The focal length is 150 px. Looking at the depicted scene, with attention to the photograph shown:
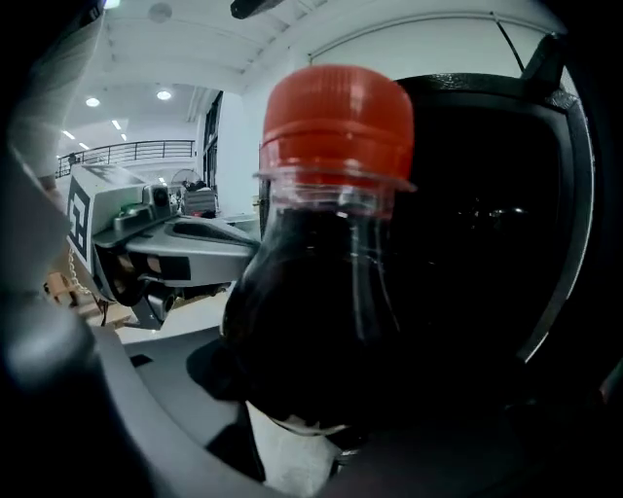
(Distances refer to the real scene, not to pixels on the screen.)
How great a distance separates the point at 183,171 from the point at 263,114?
624.9 cm

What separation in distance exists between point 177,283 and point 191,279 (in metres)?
0.011

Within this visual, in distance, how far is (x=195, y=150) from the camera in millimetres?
4442

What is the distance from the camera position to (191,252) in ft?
0.271

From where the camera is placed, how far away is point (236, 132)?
1.716 metres

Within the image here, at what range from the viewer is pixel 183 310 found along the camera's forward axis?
113.6 cm

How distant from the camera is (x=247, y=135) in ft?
4.964

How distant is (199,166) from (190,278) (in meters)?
7.083

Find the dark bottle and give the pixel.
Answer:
(331,292)

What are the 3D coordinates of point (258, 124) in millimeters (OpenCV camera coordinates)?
(-621, -1386, 1329)

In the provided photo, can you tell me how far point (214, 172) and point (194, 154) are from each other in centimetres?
280.5

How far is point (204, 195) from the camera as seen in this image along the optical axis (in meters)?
1.842

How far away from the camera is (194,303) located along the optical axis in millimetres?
1233

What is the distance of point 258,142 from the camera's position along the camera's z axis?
4.563ft

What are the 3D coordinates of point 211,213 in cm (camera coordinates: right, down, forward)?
(-148.1, -49.2, 187.5)
